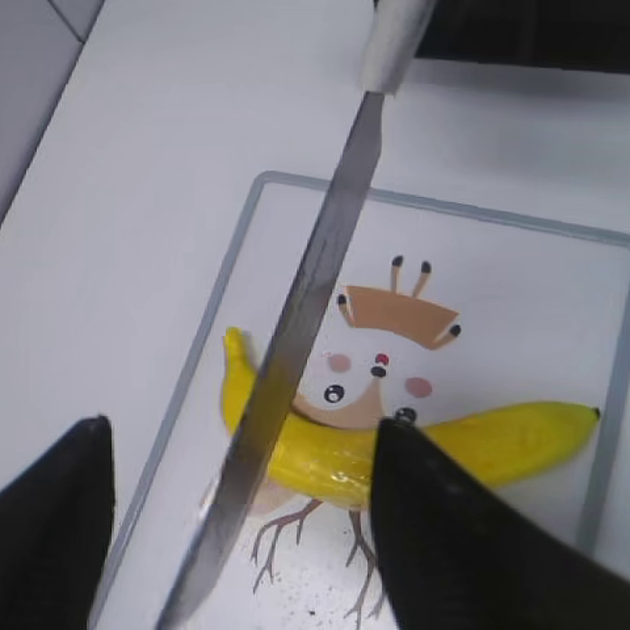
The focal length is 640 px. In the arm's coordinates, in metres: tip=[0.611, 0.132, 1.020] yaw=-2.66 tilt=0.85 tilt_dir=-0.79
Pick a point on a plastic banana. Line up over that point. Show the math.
Plastic banana: at (502, 442)
Spot straight below the gripper: (387, 552)
Gap right in the picture ≈ 0.059 m
Gap up in the picture ≈ 0.042 m
Picture right, in the arm's axes = (cos(yaw), sin(yaw)) = (cos(-2.66), sin(-2.66)) = (-0.886, -0.463)
Picture up, in the arm's axes = (-sin(yaw), cos(yaw)) = (0.463, -0.886)
Move = gap right × picture right + gap up × picture up = 0.059 × (-0.886, -0.463) + 0.042 × (0.463, -0.886) = (-0.033, -0.065) m
Goal = tip + move = (0.611, 0.132) + (-0.033, -0.065) = (0.578, 0.067) m
Distance to move = √((-0.033)² + (-0.065)²) = 0.073 m
Lined up before the move (within 0.02 m)? 0.073 ≥ 0.02, so no
